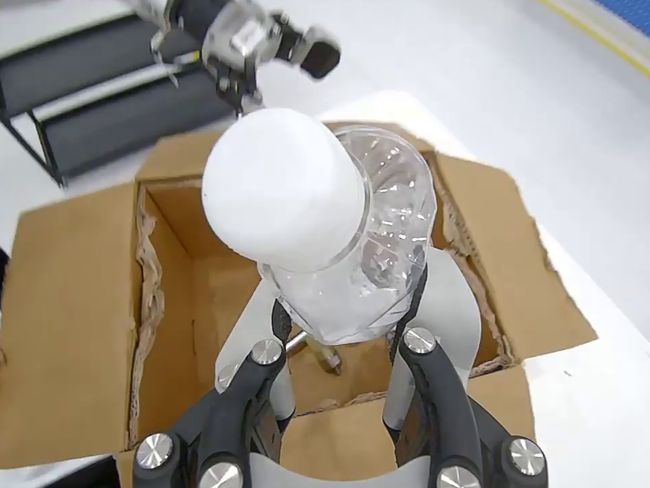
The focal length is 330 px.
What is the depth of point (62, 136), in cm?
127.2
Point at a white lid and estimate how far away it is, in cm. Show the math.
Location: (280, 189)
Edges: (256, 260), (314, 118)
Apparent size = √((314 − 256)² + (260 − 118)²) = 153 px
Actual size ≈ 3.4 cm
Depth = focal length × actual size / apparent size = 330 × 3.4 / 153 = 7.3 cm
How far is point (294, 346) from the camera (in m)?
0.39
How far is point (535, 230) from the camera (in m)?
0.37
